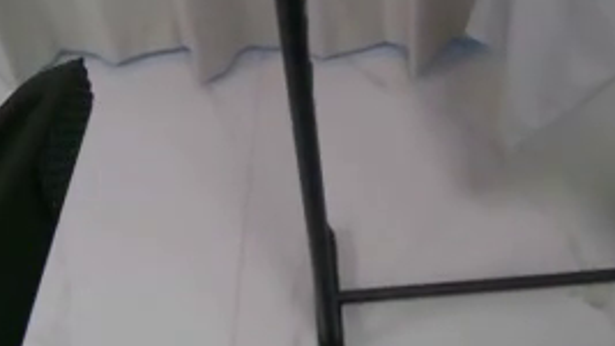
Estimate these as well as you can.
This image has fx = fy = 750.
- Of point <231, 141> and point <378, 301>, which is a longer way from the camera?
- Point <231, 141>.
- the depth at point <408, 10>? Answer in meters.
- Around 1.37 m.
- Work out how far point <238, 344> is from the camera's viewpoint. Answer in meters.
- Around 1.12 m.
